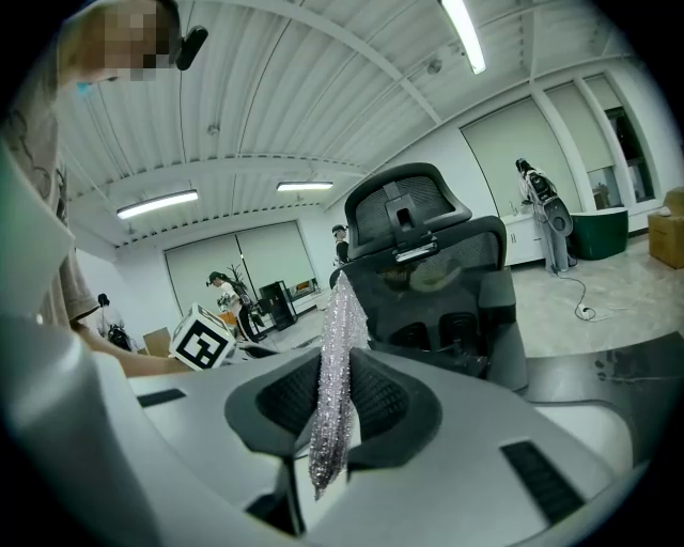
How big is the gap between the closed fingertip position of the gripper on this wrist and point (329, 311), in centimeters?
2.4

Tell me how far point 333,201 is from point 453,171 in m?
3.258

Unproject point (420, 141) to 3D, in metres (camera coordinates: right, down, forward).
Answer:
(1.581, -2.532, 2.500)

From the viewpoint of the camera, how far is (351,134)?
2220 millimetres

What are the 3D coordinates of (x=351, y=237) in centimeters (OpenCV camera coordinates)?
(3.1, -9.4, 47.3)

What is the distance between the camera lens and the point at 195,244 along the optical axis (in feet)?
9.776

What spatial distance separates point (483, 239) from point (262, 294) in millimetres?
3951

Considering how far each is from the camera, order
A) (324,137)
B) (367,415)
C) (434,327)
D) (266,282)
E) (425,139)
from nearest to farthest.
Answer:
(367,415) → (434,327) → (324,137) → (425,139) → (266,282)

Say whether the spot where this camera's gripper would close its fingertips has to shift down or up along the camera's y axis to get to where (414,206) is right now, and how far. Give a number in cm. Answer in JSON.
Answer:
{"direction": "up", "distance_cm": 18.7}

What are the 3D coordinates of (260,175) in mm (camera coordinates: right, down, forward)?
(-1446, -1688, 2490)

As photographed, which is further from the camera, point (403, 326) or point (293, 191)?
point (293, 191)

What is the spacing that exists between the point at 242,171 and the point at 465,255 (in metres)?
2.788

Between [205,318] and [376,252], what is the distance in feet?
1.188

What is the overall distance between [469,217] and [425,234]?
0.471ft

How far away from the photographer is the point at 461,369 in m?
0.236

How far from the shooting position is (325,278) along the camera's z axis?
4743 mm

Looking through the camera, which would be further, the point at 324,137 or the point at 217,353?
the point at 324,137

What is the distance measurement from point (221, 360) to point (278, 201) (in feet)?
14.149

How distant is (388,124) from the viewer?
213.7cm

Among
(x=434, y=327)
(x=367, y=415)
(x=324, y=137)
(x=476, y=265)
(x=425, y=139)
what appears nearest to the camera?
(x=367, y=415)

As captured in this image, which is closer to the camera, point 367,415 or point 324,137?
point 367,415

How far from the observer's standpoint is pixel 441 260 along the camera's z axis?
0.359 metres

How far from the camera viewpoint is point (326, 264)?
481.7 centimetres

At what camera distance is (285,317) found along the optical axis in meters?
3.650

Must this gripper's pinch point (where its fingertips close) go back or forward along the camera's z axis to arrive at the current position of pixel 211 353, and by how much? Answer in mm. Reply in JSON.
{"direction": "forward", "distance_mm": 56}

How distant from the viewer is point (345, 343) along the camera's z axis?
0.101 meters

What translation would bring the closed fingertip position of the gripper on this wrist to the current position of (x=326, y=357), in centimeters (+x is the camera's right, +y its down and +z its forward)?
(-0.2, 0.5, -0.9)
